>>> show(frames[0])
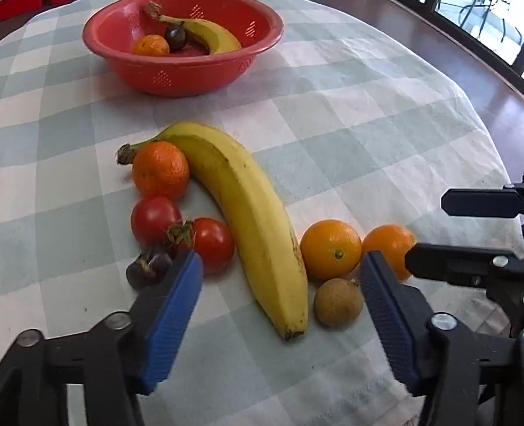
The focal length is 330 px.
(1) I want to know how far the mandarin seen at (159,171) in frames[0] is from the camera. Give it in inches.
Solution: 7.7 in from the camera.
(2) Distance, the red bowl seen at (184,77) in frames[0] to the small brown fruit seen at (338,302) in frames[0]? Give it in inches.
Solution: Looks like 7.8 in.
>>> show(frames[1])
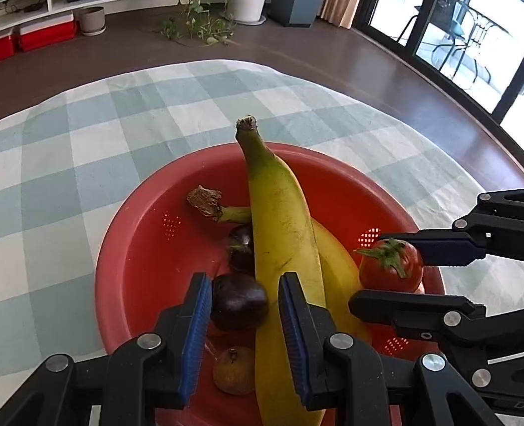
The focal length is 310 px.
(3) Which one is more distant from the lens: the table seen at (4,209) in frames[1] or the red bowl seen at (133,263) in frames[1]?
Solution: Farther: the table
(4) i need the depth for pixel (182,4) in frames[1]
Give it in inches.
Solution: Looks like 56.4 in.
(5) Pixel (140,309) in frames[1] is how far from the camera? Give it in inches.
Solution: Roughly 5.5 in from the viewpoint.
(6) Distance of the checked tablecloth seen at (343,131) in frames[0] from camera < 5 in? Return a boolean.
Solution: false
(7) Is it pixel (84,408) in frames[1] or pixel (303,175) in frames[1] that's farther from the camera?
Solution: Farther: pixel (303,175) in frames[1]
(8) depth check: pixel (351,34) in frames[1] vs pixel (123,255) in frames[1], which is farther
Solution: I'd go with pixel (351,34) in frames[1].
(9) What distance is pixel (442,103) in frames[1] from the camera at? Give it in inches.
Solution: The camera is 66.9 in from pixel (442,103) in frames[1].
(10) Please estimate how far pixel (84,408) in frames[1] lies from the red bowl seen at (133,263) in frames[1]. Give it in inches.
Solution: Around 3.7 in.
